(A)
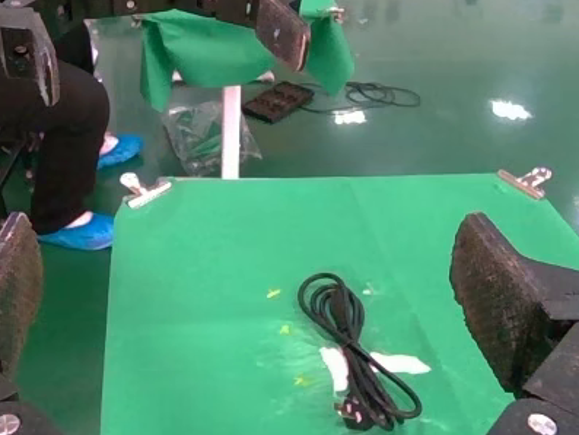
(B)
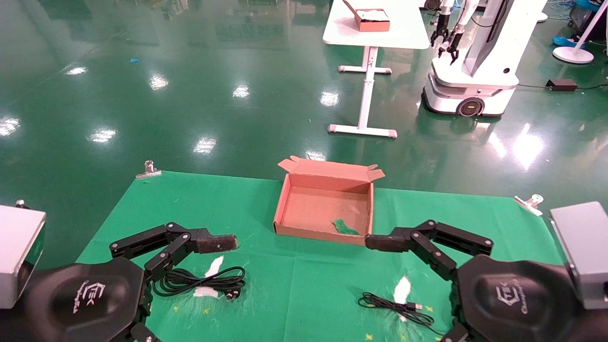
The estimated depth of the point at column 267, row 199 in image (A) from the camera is 872 millimetres.
